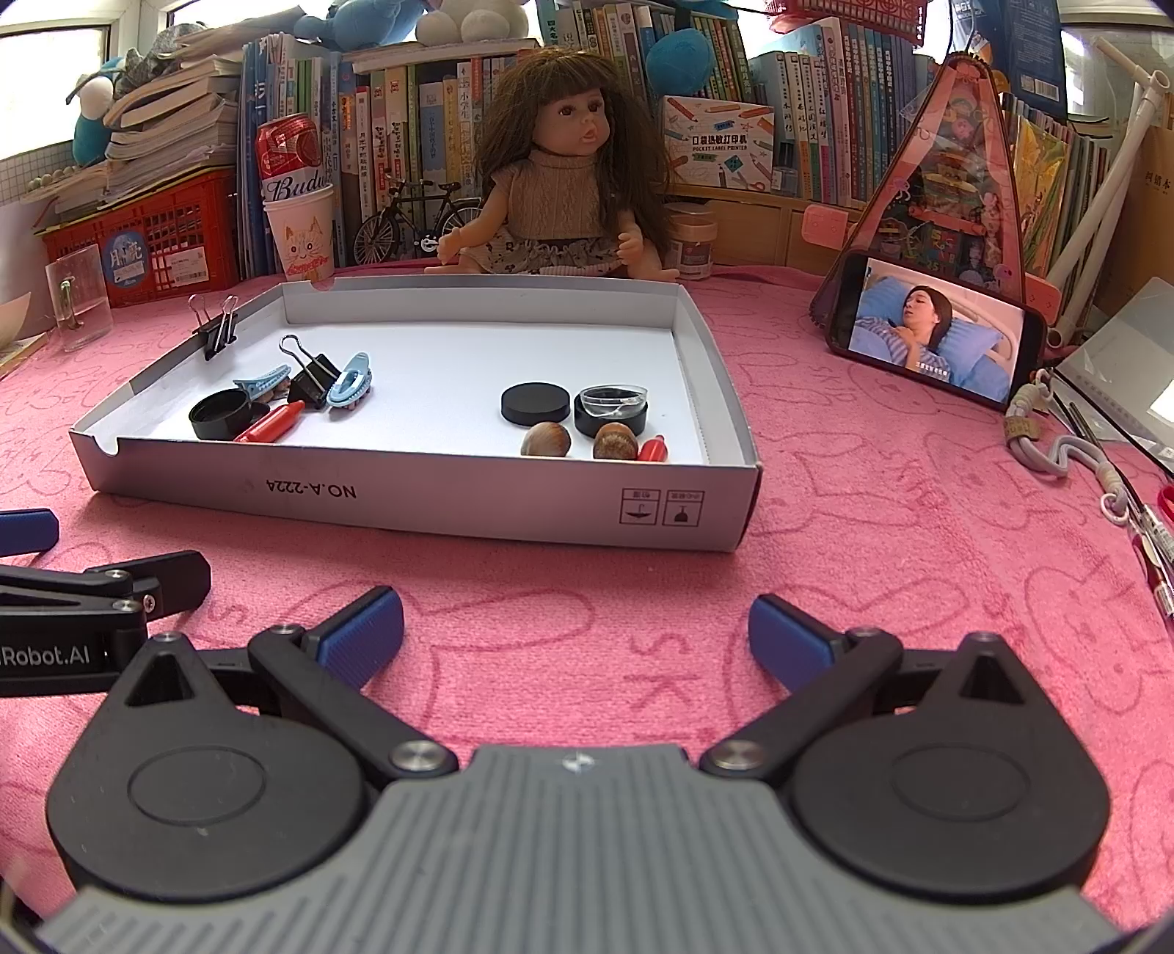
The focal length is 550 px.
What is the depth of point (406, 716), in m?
0.13
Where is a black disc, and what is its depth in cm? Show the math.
Location: (532, 402)
Edges: (500, 404), (569, 404)
Span in the image = 569 − 500 = 69 px
Actual span ≈ 3.3 cm
Depth = focal length × actual span / span in the image = 550 × 3.3 / 69 = 26.3 cm
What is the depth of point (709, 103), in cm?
46.1
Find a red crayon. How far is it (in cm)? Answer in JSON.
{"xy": [279, 419], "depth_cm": 23.4}
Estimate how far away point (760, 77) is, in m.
0.48
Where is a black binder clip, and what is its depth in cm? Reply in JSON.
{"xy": [315, 379], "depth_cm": 26.3}
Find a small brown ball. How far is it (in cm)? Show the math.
Location: (548, 439)
Edges: (524, 437), (571, 440)
Span in the image = √((571 − 524)² + (440 − 437)²) = 47 px
Actual span ≈ 1.9 cm
Depth = focal length × actual span / span in the image = 550 × 1.9 / 47 = 22.2 cm
